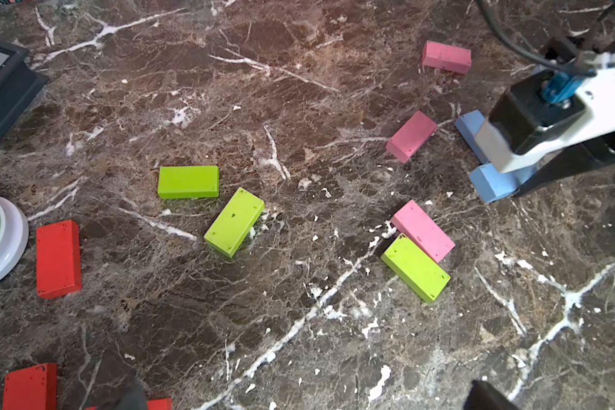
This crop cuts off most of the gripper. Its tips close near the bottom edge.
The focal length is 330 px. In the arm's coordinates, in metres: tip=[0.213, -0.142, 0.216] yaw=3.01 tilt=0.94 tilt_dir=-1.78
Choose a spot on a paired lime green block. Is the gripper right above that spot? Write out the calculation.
Paired lime green block: pixel (412, 264)
Where the gripper would land: (281, 392)
Offset right in the image ≈ 0.122 m
Offset up in the image ≈ 0.102 m
Image right, in the arm's axes = (cos(yaw), sin(yaw)) = (cos(3.01), sin(3.01)) = (-0.991, 0.131)
Image up, in the arm's axes = (-sin(yaw), cos(yaw)) = (-0.131, -0.991)
Move = offset right × image right + offset up × image up = 0.122 × (-0.991, 0.131) + 0.102 × (-0.131, -0.991) = (-0.134, -0.085) m
Target = tip + move = (0.213, -0.142) + (-0.134, -0.085) = (0.079, -0.227) m
Length of the move = √((-0.134)² + (-0.085)²) = 0.159 m
Lined up (within 0.02 m)? 0.159 ≥ 0.02, so no
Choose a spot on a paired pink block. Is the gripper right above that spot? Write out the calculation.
Paired pink block: pixel (412, 221)
Where the gripper would land: (281, 392)
Offset right in the image ≈ 0.129 m
Offset up in the image ≈ 0.144 m
Image right, in the arm's axes = (cos(yaw), sin(yaw)) = (cos(3.01), sin(3.01)) = (-0.991, 0.131)
Image up, in the arm's axes = (-sin(yaw), cos(yaw)) = (-0.131, -0.991)
Move = offset right × image right + offset up × image up = 0.129 × (-0.991, 0.131) + 0.144 × (-0.131, -0.991) = (-0.147, -0.126) m
Target = tip + move = (0.213, -0.142) + (-0.147, -0.126) = (0.066, -0.268) m
Length of the move = √((-0.147)² + (-0.126)²) = 0.194 m
Lined up (within 0.02 m)? 0.194 ≥ 0.02, so no
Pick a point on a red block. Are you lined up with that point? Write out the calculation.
Red block: pixel (58, 238)
Where the gripper would land: (281, 392)
Offset right in the image ≈ -0.205 m
Offset up in the image ≈ 0.118 m
Image right, in the arm's axes = (cos(yaw), sin(yaw)) = (cos(3.01), sin(3.01)) = (-0.991, 0.131)
Image up, in the arm's axes = (-sin(yaw), cos(yaw)) = (-0.131, -0.991)
Move = offset right × image right + offset up × image up = -0.205 × (-0.991, 0.131) + 0.118 × (-0.131, -0.991) = (0.188, -0.144) m
Target = tip + move = (0.213, -0.142) + (0.188, -0.144) = (0.401, -0.286) m
Length of the move = √(0.188² + (-0.144)²) = 0.237 m
Lined up (within 0.02 m)? 0.237 ≥ 0.02, so no
